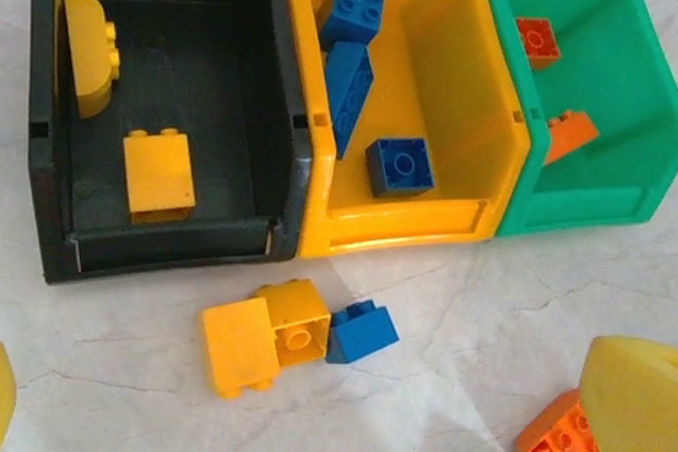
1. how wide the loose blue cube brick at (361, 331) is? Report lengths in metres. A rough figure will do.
0.03
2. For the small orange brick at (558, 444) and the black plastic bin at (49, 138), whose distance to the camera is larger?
small orange brick
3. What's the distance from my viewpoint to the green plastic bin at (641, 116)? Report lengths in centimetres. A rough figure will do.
36
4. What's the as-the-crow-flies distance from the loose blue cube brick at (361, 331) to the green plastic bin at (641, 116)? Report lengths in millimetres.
230
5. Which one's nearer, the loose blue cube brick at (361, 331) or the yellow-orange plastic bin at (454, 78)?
loose blue cube brick
